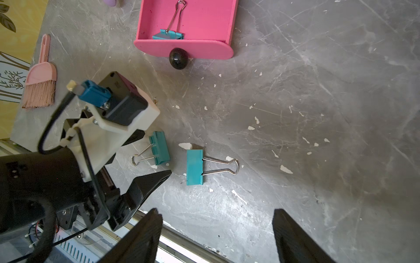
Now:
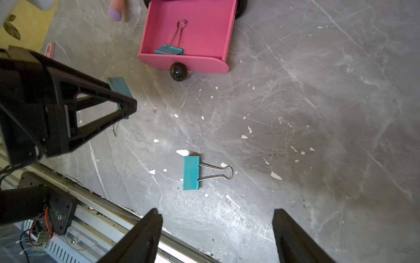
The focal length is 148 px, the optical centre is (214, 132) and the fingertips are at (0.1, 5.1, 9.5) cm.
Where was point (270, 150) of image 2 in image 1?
[279, 142]
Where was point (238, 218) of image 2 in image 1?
[245, 214]
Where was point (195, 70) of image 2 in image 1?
[197, 56]
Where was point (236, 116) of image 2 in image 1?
[242, 106]
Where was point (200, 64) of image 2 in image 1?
[202, 49]
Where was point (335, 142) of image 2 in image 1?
[353, 132]
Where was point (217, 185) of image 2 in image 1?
[222, 180]
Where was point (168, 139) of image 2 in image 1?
[170, 131]
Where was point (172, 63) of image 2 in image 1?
[171, 49]
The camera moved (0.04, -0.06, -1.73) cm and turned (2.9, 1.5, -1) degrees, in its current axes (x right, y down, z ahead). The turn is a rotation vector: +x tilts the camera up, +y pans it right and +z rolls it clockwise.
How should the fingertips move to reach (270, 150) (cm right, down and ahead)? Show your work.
In image 1: (279, 142)
Lens distortion: small
With the camera's turn undone = (279, 142) rotated by (-2.9, -1.5, 1) degrees = (274, 150)
Shift in x = 274 − 270 = 4 px, too small to triangulate
Depth ≈ 22.7 cm
Right of the camera ≈ 8.6 cm
Down from the camera ≈ 2.6 cm
Offset = (right, down, depth) − fingertips = (8.6, 2.6, 22.7) − (0.1, 5.1, 9.5) = (8.5, -2.5, 13.2) cm
Would the fingertips close on that exact spot? no
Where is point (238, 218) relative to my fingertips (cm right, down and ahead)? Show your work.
In image 1: (245, 214)
Lens distortion: small
With the camera's turn undone = (245, 214) rotated by (-2.9, -1.5, 1) degrees = (240, 224)
Shift in y = 224 − 218 = 6 px, too small to triangulate
Depth ≈ 22.5 cm
Right of the camera ≈ 3.6 cm
Down from the camera ≈ 12.3 cm
Offset = (right, down, depth) − fingertips = (3.6, 12.3, 22.5) − (0.1, 5.1, 9.5) = (3.5, 7.2, 13.0) cm
Would the fingertips close on that exact spot? no
